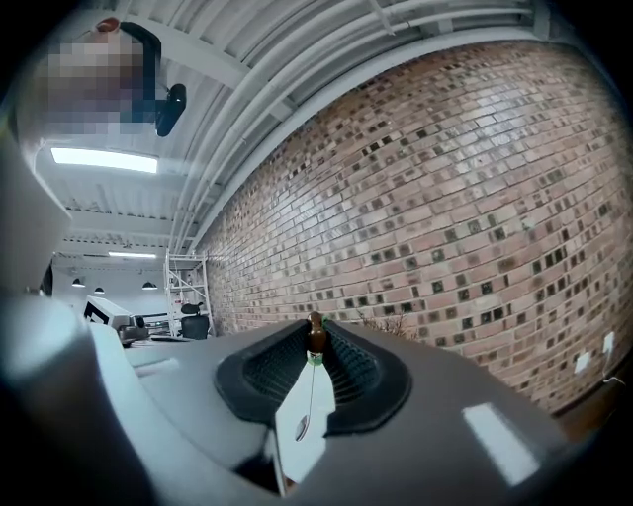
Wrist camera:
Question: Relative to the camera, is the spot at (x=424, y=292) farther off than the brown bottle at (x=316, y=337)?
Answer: yes

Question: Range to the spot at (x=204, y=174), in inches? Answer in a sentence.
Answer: The range from the camera to the spot at (x=204, y=174) is 52.1 in.

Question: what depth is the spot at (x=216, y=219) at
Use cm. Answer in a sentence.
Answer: The depth of the spot at (x=216, y=219) is 194.9 cm.

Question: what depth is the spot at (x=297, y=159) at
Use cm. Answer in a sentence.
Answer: The spot at (x=297, y=159) has a depth from the camera of 98.7 cm.

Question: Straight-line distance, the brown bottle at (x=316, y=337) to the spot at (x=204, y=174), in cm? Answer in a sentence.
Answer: Going straight from the brown bottle at (x=316, y=337) to the spot at (x=204, y=174) covers 196.6 cm.

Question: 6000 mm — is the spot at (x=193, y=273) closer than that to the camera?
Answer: yes

